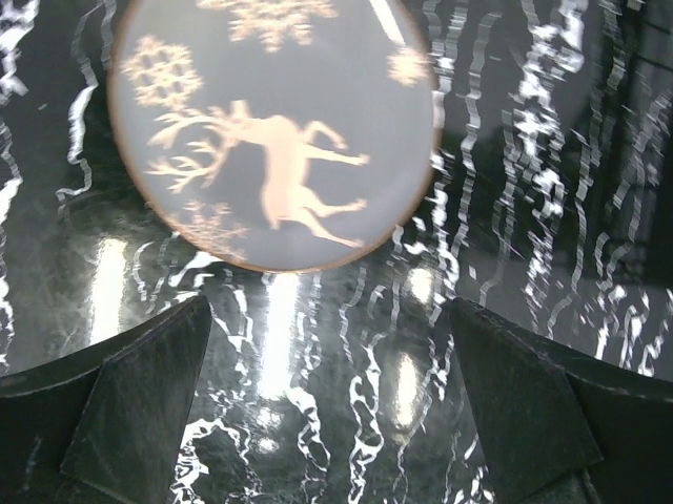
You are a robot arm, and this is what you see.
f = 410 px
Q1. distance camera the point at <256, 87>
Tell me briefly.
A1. I'd estimate 271mm.

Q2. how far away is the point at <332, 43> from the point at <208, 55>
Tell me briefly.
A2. It comes to 84mm.

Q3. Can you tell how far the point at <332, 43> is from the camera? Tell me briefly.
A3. Maybe 281mm.

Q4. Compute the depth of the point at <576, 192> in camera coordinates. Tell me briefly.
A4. Depth: 391mm.

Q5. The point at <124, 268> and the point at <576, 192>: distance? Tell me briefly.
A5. approx 396mm

